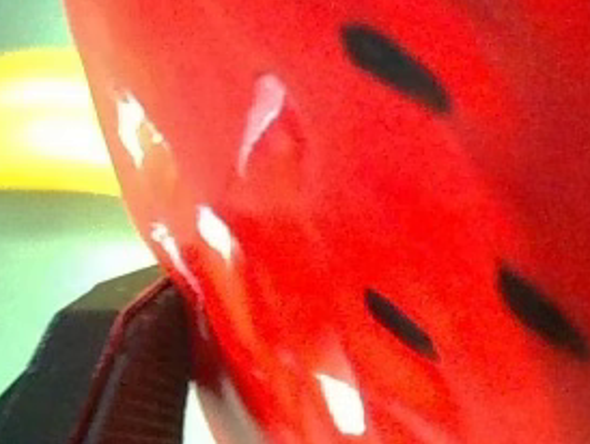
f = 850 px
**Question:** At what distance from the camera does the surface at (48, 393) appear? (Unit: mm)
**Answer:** Roughly 72 mm

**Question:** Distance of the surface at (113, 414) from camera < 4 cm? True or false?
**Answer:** False

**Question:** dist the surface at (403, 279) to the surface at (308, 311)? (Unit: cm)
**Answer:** Roughly 1.2 cm

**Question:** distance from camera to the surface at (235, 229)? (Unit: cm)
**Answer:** Roughly 7.6 cm

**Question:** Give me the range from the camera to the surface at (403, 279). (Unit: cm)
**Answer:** Roughly 6.4 cm

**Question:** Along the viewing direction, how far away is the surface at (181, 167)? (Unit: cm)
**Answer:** Roughly 7.9 cm

